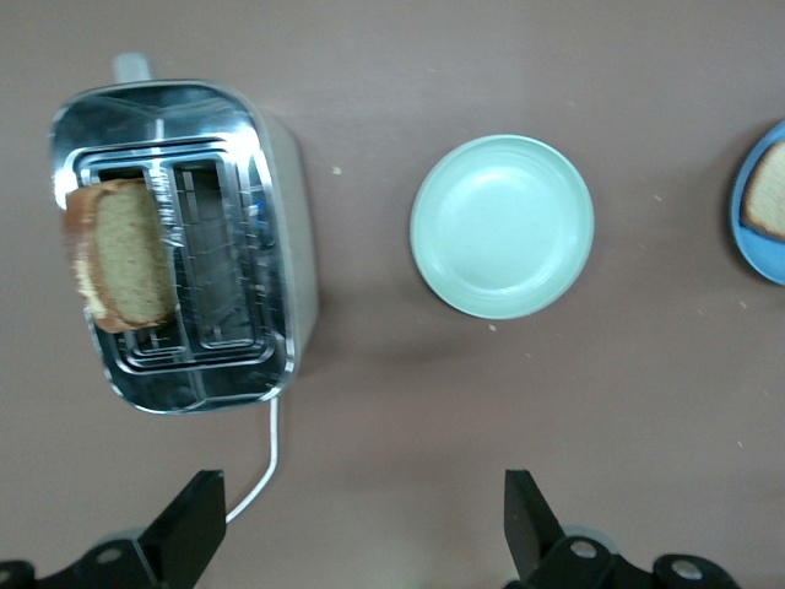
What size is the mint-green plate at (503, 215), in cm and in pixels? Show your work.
Actual size: about 20.0 cm
Edges: (502, 135), (502, 318)
Size in pixels = 318 - 135 = 183 px
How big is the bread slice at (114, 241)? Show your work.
Actual size: about 10.1 cm
Edges: (103, 182), (132, 329)
Size in pixels = sqrt((132 - 103)^2 + (329 - 182)^2) = 150 px
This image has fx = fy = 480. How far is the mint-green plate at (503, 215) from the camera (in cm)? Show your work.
Distance from the camera = focal length * actual size / size in pixels = 480 * 20.0 / 183 = 52.5 cm
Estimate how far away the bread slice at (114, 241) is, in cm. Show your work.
Distance from the camera = focal length * actual size / size in pixels = 480 * 10.1 / 150 = 32.3 cm
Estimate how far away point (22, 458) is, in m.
0.570
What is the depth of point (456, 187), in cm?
51.9
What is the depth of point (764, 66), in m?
0.516
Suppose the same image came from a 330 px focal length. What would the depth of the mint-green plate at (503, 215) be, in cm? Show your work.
Distance from the camera = focal length * actual size / size in pixels = 330 * 20.0 / 183 = 36.1 cm
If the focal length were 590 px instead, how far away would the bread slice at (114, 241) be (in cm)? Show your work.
Distance from the camera = focal length * actual size / size in pixels = 590 * 10.1 / 150 = 39.7 cm
